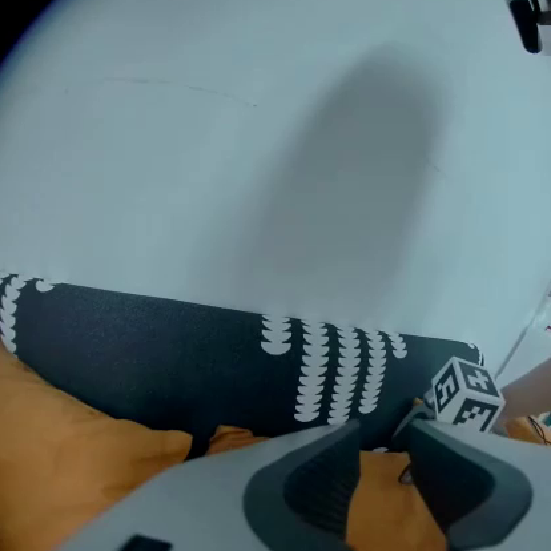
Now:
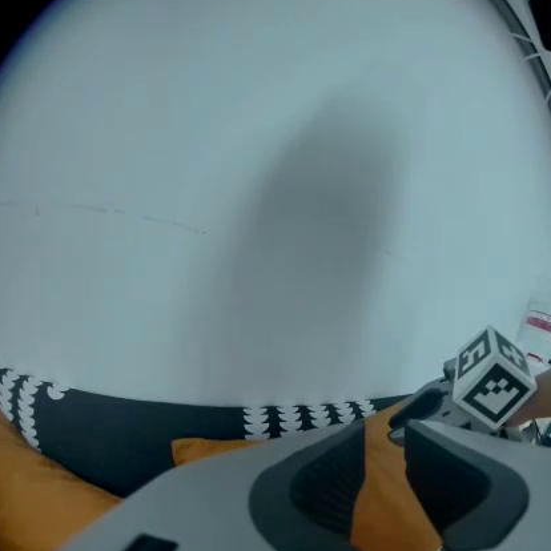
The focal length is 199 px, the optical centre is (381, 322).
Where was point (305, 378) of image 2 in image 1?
[338, 291]
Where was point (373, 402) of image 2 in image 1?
[404, 339]
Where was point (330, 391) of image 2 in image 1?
[361, 316]
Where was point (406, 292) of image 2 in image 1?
[450, 219]
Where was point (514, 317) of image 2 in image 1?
[538, 286]
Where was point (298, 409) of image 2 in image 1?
[327, 331]
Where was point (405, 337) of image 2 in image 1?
[443, 270]
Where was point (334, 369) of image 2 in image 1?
[370, 287]
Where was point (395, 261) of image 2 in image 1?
[444, 182]
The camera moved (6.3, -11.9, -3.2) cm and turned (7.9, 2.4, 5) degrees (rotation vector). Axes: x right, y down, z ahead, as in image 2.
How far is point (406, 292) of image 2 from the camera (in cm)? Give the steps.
Same point in image 1: (450, 219)
Lens distortion: too large to triangulate
Estimated depth ≈ 49.6 cm
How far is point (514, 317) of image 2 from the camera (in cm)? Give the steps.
Same point in image 1: (538, 286)
Lens distortion: too large to triangulate
Estimated depth ≈ 107.4 cm
